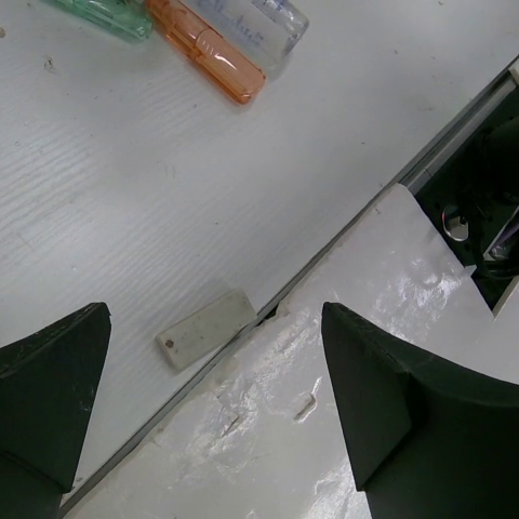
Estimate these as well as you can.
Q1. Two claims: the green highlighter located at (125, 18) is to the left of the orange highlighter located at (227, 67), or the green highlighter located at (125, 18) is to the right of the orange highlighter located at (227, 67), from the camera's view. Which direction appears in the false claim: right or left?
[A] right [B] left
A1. [A] right

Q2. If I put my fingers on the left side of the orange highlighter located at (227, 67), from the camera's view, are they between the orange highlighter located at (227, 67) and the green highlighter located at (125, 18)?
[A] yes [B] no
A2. [A] yes

